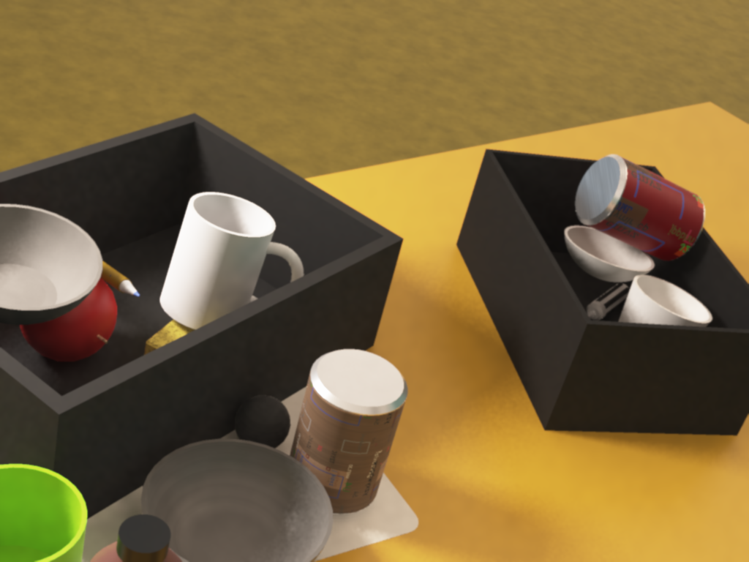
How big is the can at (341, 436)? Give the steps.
True size ≈ 10.8 cm
Edges: (325, 490), (368, 352)
Apparent size = sqrt((368 - 325)^2 + (490 - 352)^2) = 145 px
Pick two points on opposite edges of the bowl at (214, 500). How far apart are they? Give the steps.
True size ≈ 13.5 cm
Edges: (141, 500), (329, 500)
Apparent size = 329 - 141 = 188 px
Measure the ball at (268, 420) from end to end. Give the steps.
True size ≈ 4.3 cm
Edges: (236, 413), (289, 426)
Apparent size = sqrt((289 - 236)^2 + (426 - 413)^2) = 55 px
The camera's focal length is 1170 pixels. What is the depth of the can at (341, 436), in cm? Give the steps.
Distance from the camera = focal length * true size / apparent size = 1170 * 10.8 / 145 = 87.1 cm
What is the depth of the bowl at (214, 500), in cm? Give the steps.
Distance from the camera = focal length * true size / apparent size = 1170 * 13.5 / 188 = 84.0 cm
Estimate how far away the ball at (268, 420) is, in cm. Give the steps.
Distance from the camera = focal length * true size / apparent size = 1170 * 4.3 / 55 = 91.5 cm
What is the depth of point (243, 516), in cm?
86.9
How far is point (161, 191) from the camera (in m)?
1.132
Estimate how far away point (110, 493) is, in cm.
84.6
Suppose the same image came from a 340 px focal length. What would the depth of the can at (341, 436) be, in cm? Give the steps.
Distance from the camera = focal length * true size / apparent size = 340 * 10.8 / 145 = 25.3 cm
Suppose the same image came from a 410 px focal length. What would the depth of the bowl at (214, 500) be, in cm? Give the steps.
Distance from the camera = focal length * true size / apparent size = 410 * 13.5 / 188 = 29.4 cm
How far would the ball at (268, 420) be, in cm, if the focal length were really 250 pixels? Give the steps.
Distance from the camera = focal length * true size / apparent size = 250 * 4.3 / 55 = 19.5 cm
